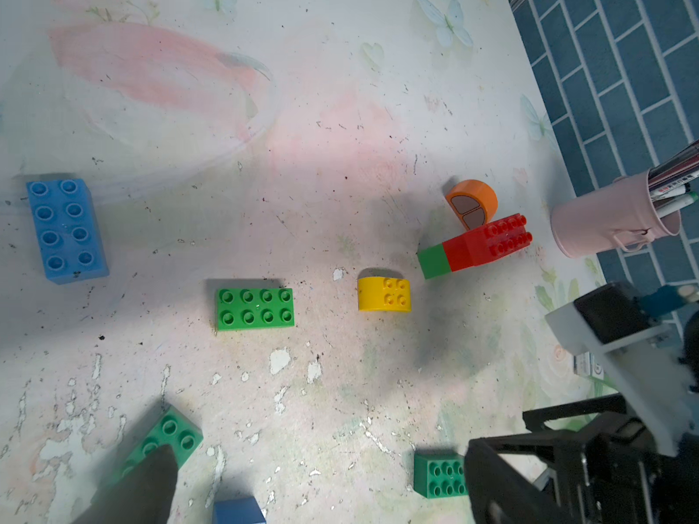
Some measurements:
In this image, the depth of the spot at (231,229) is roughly 26 cm.
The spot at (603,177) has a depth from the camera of 63 cm.
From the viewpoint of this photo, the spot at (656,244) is 60 cm away.
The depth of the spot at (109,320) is 20 cm.
